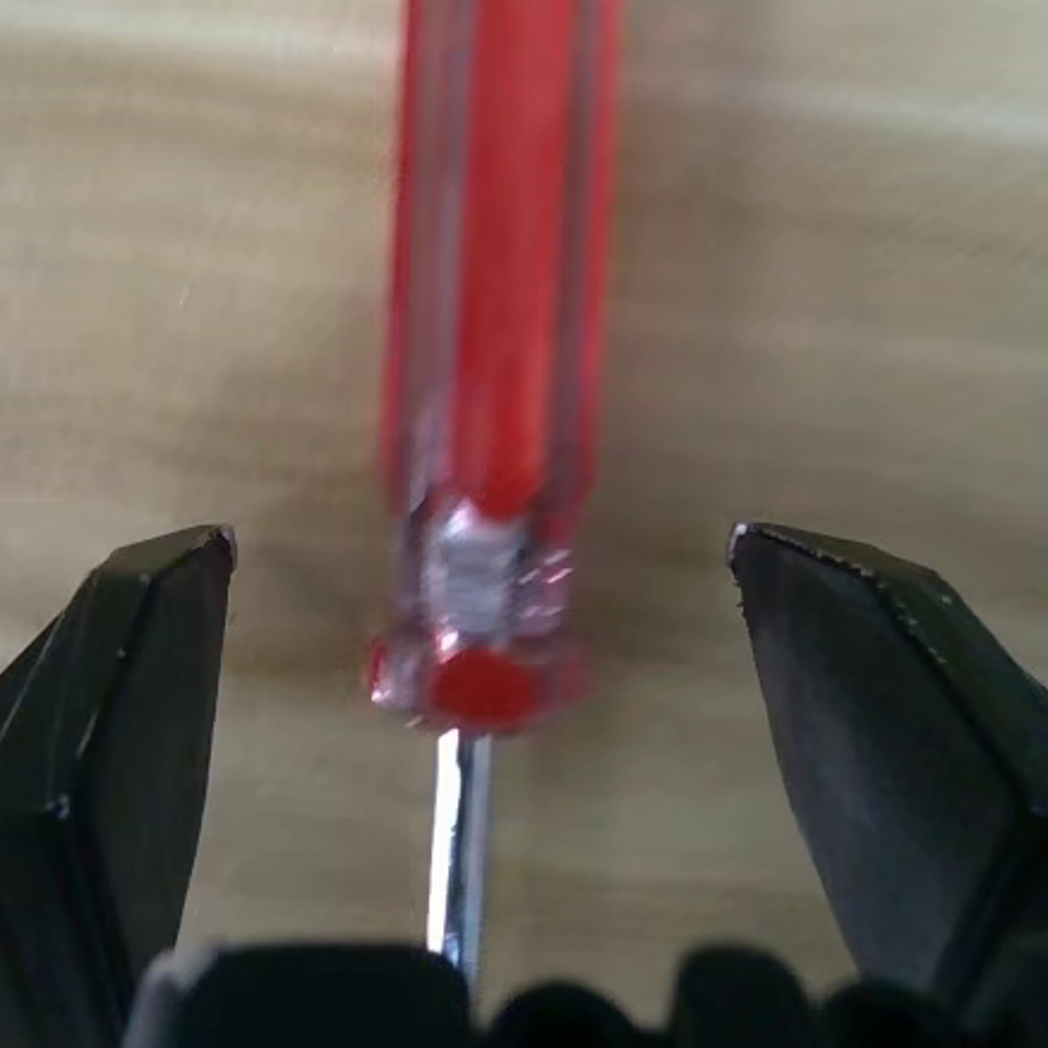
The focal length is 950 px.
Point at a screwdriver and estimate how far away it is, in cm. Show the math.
Pixel: (492, 329)
Endpoints: (382, 437), (595, 449)
Size in the image = √((595 - 382)² + (449 - 437)²) = 213 px
Actual size ≈ 2.3 cm
Depth = focal length · actual size / size in the image = 950 · 2.3 / 213 = 10.3 cm
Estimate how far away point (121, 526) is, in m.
0.12
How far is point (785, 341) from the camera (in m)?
0.11
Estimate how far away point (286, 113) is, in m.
0.11
